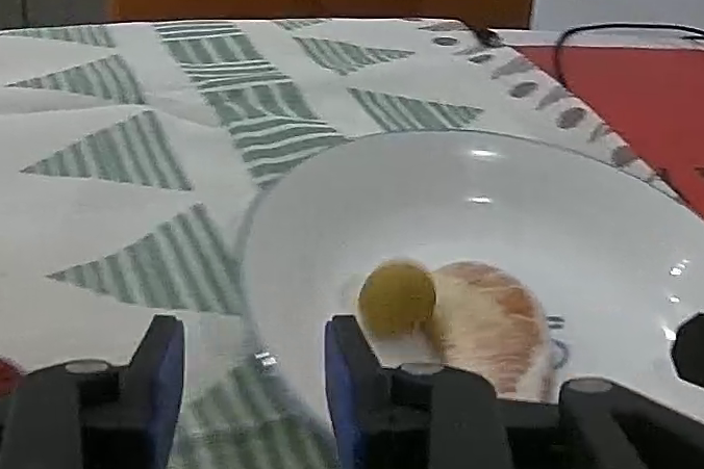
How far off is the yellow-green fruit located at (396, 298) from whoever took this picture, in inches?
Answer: 10.4 in
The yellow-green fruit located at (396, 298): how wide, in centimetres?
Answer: 2.7 cm
